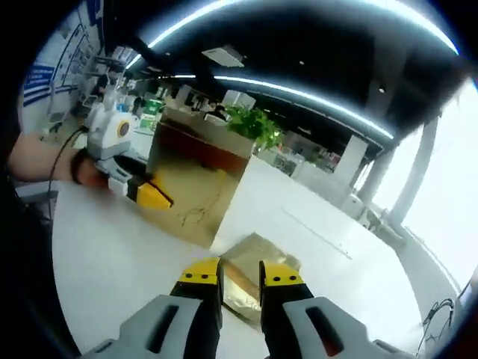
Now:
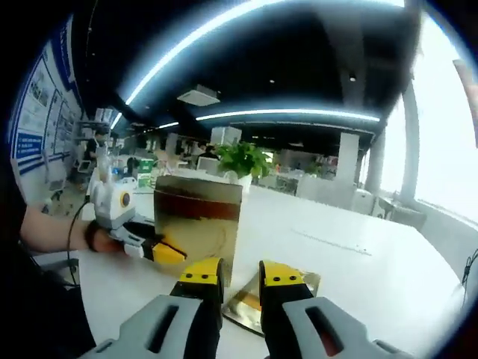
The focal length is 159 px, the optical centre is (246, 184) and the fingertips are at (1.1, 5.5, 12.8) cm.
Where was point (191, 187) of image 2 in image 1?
[198, 126]
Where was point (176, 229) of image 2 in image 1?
[169, 171]
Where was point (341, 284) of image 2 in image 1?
[319, 278]
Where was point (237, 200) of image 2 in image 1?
[245, 154]
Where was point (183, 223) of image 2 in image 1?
[179, 166]
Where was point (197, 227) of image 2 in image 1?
[193, 174]
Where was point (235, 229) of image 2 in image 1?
[233, 188]
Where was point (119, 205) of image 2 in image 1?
[116, 134]
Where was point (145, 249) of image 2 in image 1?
[130, 187]
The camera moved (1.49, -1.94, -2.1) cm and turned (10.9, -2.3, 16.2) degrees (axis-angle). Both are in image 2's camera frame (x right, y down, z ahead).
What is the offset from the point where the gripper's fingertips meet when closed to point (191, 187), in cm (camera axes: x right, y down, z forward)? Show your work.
Match in image 1: (198, 126)
Lens distortion: too large to triangulate
Depth ≈ 19.7 cm
Right of the camera ≈ -7.2 cm
Down from the camera ≈ 0.3 cm
Offset = (right, down, depth) - fingertips = (-7.2, 0.3, 19.7) - (1.1, 5.5, 12.8) = (-8.3, -5.2, 6.9) cm
Between the fingers? no
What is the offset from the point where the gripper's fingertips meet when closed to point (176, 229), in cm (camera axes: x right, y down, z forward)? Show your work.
Match in image 1: (169, 171)
Lens distortion: small
With the camera's turn undone = (169, 171) rotated by (-10.9, 2.3, -16.2) degrees = (179, 222)
Parallax in y = 222 - 229 = -7 px, too small to triangulate
Depth ≈ 20.1 cm
Right of the camera ≈ -9.8 cm
Down from the camera ≈ 6.2 cm
Offset = (right, down, depth) - fingertips = (-9.8, 6.2, 20.1) - (1.1, 5.5, 12.8) = (-10.9, 0.7, 7.3) cm
Between the fingers? no
